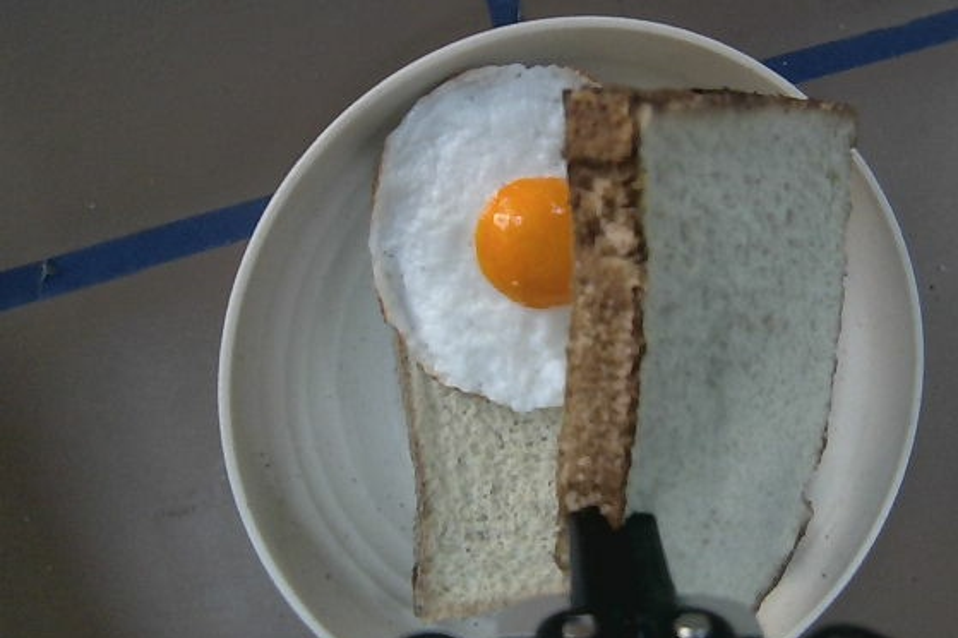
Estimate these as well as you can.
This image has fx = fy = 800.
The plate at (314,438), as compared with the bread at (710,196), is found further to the left in the image.
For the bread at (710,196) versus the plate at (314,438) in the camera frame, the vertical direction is up.
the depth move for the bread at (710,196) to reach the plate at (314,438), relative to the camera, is farther
